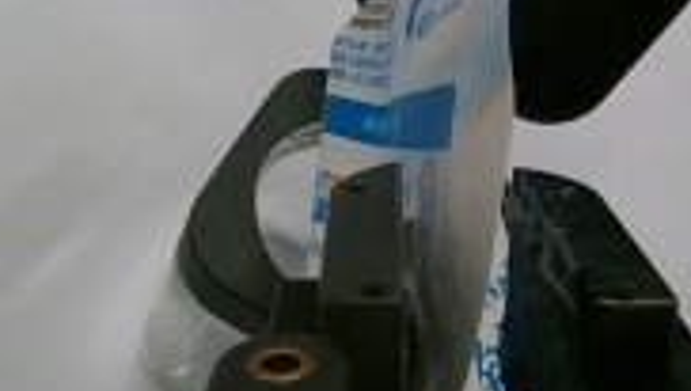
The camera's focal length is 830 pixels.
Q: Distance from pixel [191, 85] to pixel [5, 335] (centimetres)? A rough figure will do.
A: Best guess: 11cm.
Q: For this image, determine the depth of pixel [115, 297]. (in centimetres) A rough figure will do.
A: 25cm from the camera.
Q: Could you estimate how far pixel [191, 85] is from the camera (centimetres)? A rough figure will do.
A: Depth: 31cm.
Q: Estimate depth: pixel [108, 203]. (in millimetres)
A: It's roughly 269mm from the lens.
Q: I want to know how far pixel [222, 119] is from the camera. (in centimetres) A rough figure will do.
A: It's roughly 30cm from the lens.
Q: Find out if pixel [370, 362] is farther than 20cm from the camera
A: No
